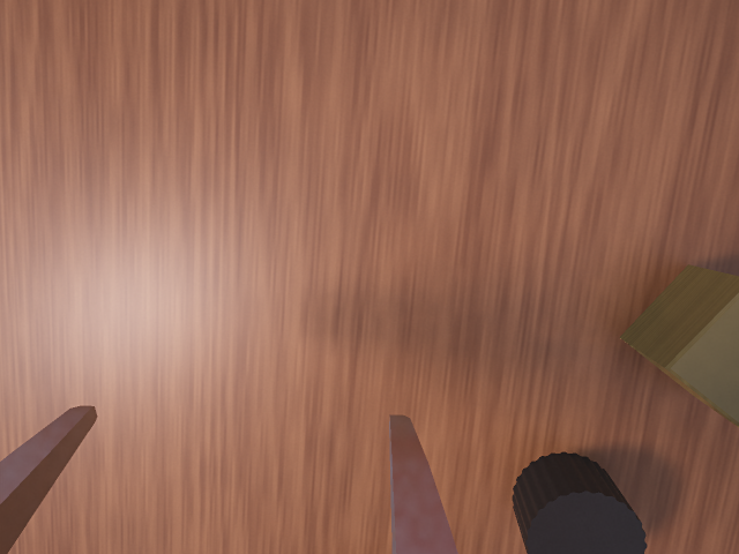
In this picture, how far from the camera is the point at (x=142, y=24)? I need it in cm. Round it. 18
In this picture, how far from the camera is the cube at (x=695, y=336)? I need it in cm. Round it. 14
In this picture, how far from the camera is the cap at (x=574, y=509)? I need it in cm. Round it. 16
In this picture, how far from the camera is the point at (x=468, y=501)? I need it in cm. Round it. 20
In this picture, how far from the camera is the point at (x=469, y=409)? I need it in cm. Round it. 19
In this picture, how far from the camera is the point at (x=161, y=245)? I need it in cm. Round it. 19
